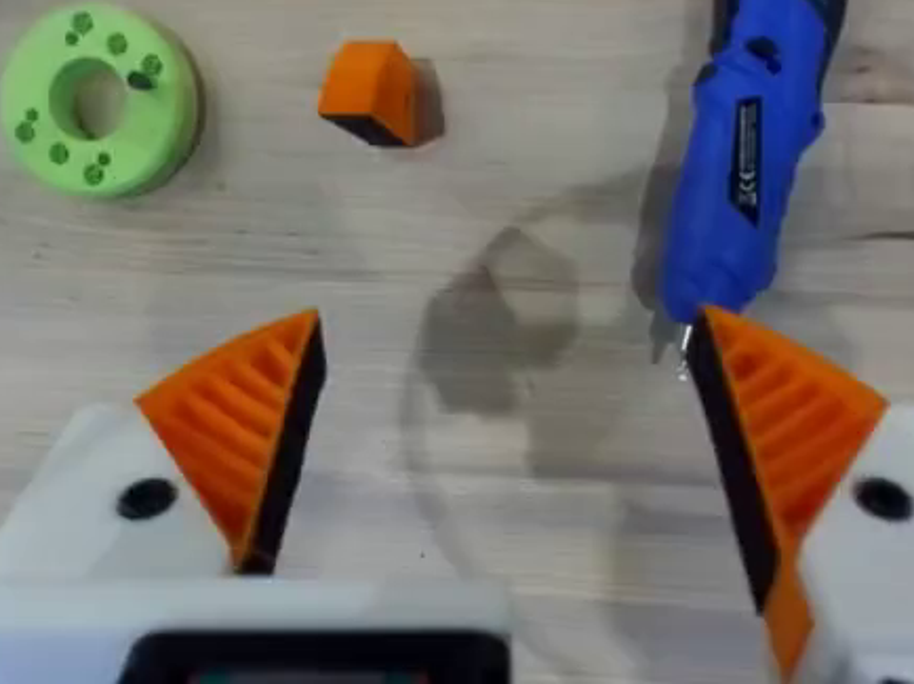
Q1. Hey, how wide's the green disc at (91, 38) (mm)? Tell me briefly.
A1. Around 89 mm, I'd say.

